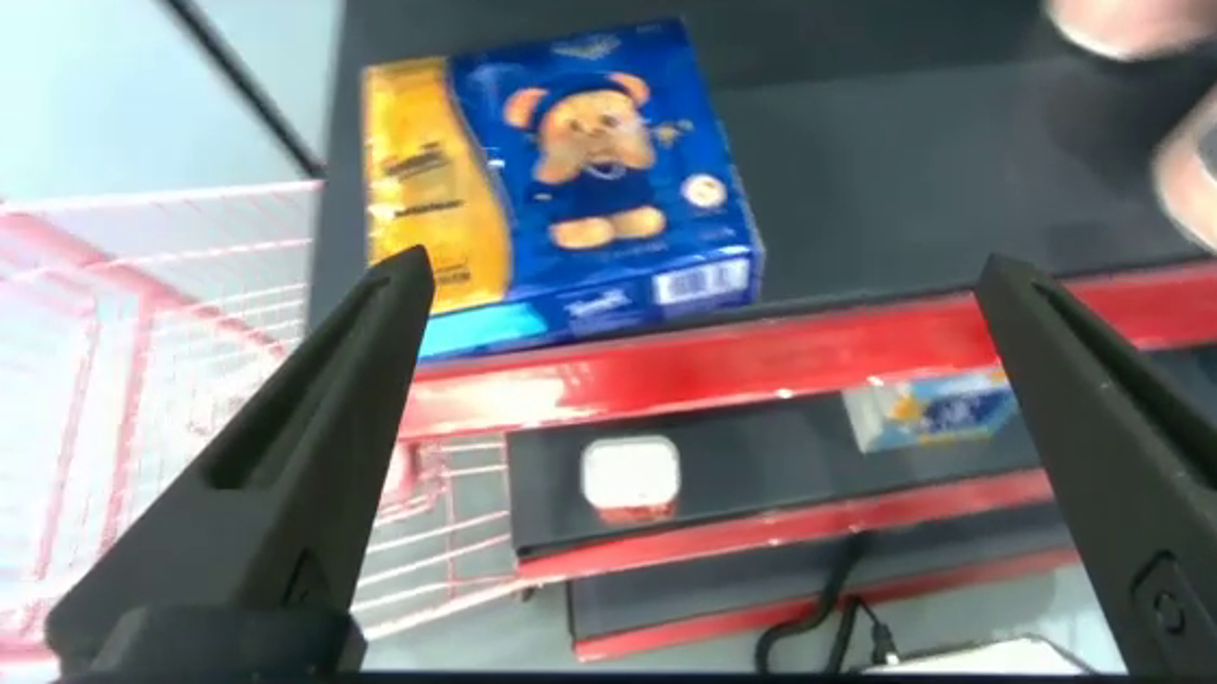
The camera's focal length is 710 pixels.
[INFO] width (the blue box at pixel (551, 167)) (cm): 15.2
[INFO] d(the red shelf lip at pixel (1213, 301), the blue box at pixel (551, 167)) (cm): 32.0
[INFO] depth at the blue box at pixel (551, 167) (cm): 29.8
